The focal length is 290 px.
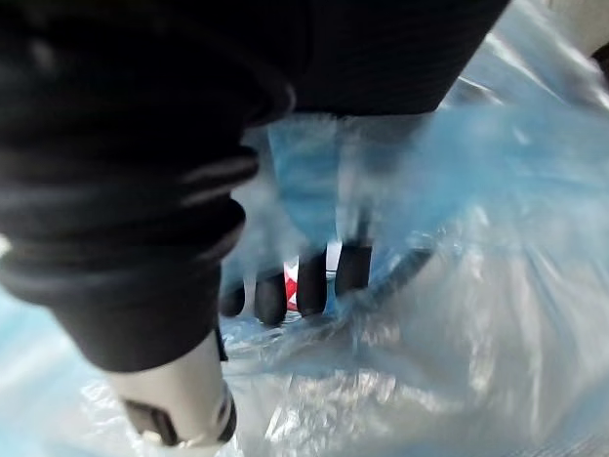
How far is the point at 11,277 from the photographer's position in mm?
47

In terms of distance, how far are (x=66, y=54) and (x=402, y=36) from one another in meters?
0.05

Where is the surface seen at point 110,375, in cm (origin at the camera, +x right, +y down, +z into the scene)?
(-4.2, 3.2, 6.2)

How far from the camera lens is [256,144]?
9.2cm

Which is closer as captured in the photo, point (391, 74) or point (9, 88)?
point (9, 88)

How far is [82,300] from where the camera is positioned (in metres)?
0.05

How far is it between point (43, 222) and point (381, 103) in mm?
76

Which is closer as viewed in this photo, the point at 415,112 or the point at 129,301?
the point at 129,301

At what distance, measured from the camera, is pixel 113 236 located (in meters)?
0.05

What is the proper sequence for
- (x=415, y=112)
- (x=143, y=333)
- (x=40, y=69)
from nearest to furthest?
(x=40, y=69), (x=143, y=333), (x=415, y=112)

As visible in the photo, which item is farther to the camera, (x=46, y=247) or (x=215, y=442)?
(x=215, y=442)

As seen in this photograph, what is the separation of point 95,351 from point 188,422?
0.092 feet

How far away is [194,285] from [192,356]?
20 mm

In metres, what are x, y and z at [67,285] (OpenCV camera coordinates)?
(-0.041, 0.010, 0.050)

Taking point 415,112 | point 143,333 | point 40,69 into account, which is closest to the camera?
point 40,69

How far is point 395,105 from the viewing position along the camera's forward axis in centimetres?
8.3

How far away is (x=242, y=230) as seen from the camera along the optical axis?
2.76 inches

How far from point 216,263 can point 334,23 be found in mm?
49

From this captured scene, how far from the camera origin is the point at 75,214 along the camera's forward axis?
46 millimetres

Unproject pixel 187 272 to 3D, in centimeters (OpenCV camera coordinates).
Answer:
(-2.3, 0.9, 5.8)

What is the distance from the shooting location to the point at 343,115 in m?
0.09

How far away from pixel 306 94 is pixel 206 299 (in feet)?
0.16

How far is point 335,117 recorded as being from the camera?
9.1 centimetres
